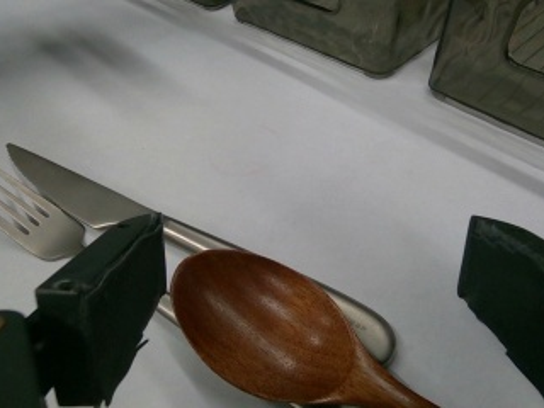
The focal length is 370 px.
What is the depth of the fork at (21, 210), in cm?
18.1
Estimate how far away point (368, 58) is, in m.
0.221
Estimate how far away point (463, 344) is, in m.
0.124
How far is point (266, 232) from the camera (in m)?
0.163
